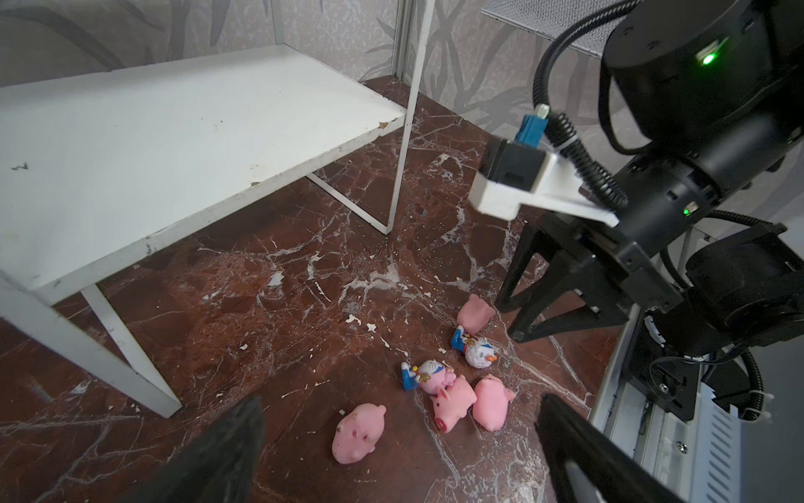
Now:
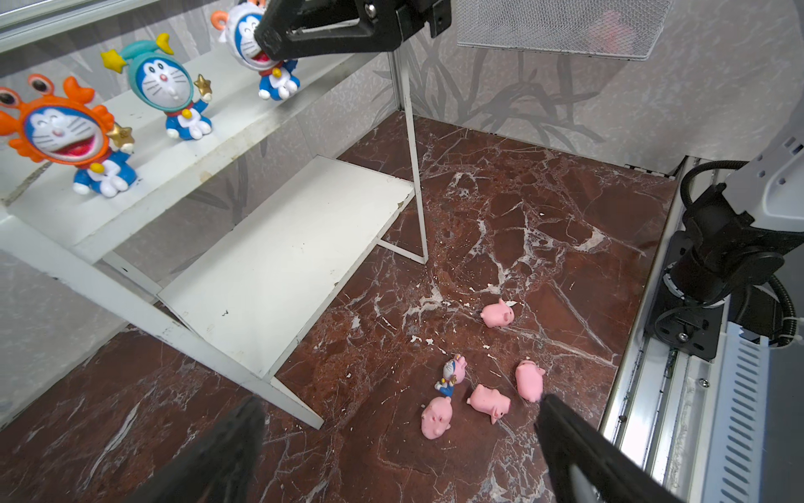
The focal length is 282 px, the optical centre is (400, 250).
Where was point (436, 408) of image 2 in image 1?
[361, 420]
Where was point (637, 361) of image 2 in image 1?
[610, 407]
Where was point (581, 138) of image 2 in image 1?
hidden
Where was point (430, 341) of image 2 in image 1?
[372, 327]
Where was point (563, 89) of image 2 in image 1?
[568, 107]
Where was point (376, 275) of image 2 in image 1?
[321, 230]
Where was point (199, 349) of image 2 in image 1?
out of view
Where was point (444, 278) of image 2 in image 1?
[406, 257]
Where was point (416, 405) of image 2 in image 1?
[332, 409]
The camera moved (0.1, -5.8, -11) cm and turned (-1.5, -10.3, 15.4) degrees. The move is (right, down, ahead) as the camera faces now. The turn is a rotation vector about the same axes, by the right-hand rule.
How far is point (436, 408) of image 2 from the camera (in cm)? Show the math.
Match in image 1: (361, 420)
Lens distortion: small, but non-square pixels can throw off triangulation
Estimated depth: about 33.7 cm
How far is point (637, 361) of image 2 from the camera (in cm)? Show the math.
Match in image 1: (610, 407)
Lens distortion: small, but non-square pixels can throw off triangulation
Estimated depth: about 36.9 cm
